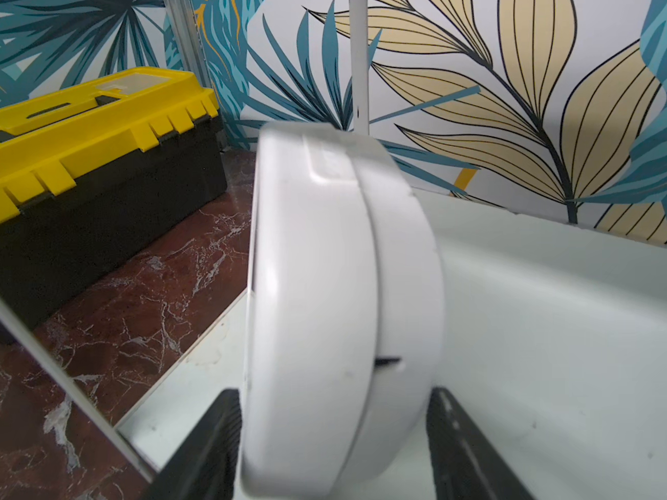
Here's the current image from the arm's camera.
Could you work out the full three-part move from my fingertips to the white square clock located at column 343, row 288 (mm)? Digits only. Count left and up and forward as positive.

(-2, 43, -6)

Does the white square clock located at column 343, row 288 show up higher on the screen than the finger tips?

yes

